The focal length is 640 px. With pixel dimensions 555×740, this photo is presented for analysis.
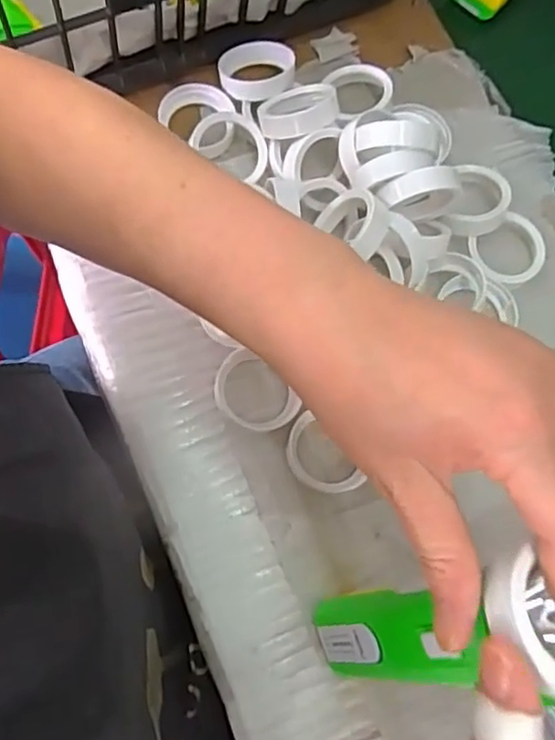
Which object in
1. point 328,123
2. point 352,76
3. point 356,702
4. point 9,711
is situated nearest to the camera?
point 9,711

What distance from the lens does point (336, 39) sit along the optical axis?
1.546ft

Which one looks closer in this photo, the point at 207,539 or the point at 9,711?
the point at 9,711

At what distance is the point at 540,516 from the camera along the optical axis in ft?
0.67

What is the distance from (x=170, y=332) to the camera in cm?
39.4

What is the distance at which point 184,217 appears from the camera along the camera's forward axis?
24.7 centimetres

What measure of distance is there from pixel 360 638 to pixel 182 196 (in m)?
0.23

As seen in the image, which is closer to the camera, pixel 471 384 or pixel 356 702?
pixel 471 384

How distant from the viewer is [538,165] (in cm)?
45.4

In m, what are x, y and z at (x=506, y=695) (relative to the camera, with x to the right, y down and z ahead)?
(0.071, 0.102, 0.207)

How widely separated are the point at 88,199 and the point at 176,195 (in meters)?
0.04

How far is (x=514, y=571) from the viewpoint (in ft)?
0.72

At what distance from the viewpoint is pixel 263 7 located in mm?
446

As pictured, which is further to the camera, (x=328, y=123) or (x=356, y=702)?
(x=328, y=123)

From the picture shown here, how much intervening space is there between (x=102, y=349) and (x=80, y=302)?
1.40 inches

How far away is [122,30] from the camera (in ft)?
1.32

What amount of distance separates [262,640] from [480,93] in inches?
15.66

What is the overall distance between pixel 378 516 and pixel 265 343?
0.647ft

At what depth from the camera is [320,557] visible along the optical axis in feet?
1.24

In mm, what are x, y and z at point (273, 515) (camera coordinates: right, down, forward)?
(-3, 86, 379)

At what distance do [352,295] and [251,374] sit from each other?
181mm

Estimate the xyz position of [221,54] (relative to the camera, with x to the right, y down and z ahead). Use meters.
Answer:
(-0.040, -0.221, 0.445)

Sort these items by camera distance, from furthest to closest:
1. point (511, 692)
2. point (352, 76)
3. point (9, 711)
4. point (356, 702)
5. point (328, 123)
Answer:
point (352, 76), point (328, 123), point (356, 702), point (511, 692), point (9, 711)
